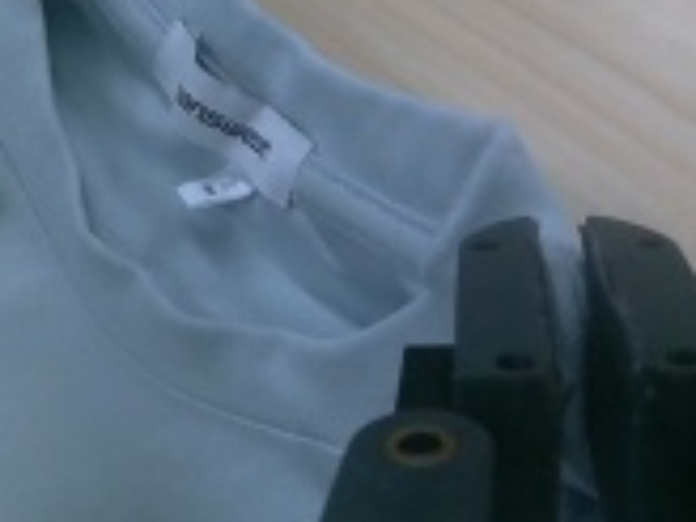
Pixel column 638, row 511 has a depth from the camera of 7.8cm.
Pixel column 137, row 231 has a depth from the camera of 21.0cm.
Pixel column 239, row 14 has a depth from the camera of 19.8cm.
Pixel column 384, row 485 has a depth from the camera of 6.7cm.
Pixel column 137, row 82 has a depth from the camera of 21.7cm.
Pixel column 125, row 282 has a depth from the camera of 20.4cm.
